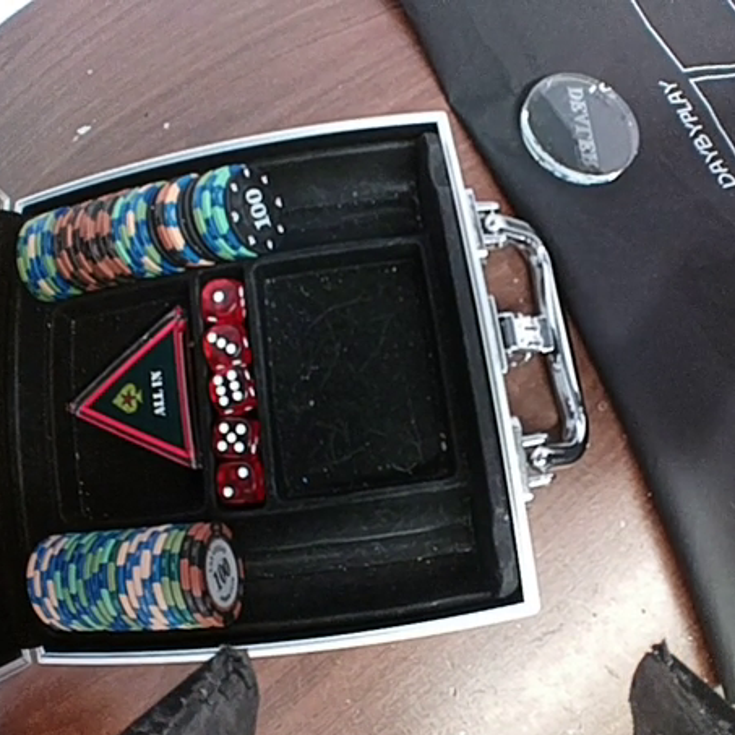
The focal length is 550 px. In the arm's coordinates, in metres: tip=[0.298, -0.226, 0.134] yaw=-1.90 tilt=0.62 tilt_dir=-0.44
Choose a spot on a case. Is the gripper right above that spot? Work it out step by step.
Case: at (385, 536)
Where the gripper would land: (425, 596)
Error right in the picture ≈ -0.015 m
Error up in the picture ≈ 0.020 m
Picture right, in the arm's axes = (cos(yaw), sin(yaw)) = (cos(-1.90), sin(-1.90)) = (-0.323, -0.946)
Picture up, in the arm's axes = (-sin(yaw), cos(yaw)) = (0.946, -0.323)
Move = error right × picture right + error up × picture up = -0.015 × (-0.323, -0.946) + 0.020 × (0.946, -0.323) = (0.024, 0.008) m
Goal = tip + move = (0.298, -0.226) + (0.024, 0.008) = (0.322, -0.218) m
Length of the move = √(0.024² + 0.008²) = 0.025 m
Lined up (within 0.02 m)? 0.025 ≥ 0.02, so no
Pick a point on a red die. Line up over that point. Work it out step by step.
Red die: at (240, 479)
Where the gripper would land: (425, 596)
Error right in the picture ≈ -0.070 m
Error up in the picture ≈ 0.041 m
Picture right, in the arm's axes = (cos(yaw), sin(yaw)) = (cos(-1.90), sin(-1.90)) = (-0.323, -0.946)
Picture up, in the arm's axes = (-sin(yaw), cos(yaw)) = (0.946, -0.323)
Move = error right × picture right + error up × picture up = -0.070 × (-0.323, -0.946) + 0.041 × (0.946, -0.323) = (0.061, 0.053) m
Goal = tip + move = (0.298, -0.226) + (0.061, 0.053) = (0.359, -0.173) m
Length of the move = √(0.061² + 0.053²) = 0.081 m
Lined up to begin with (within 0.02 m)? 0.081 ≥ 0.02, so no
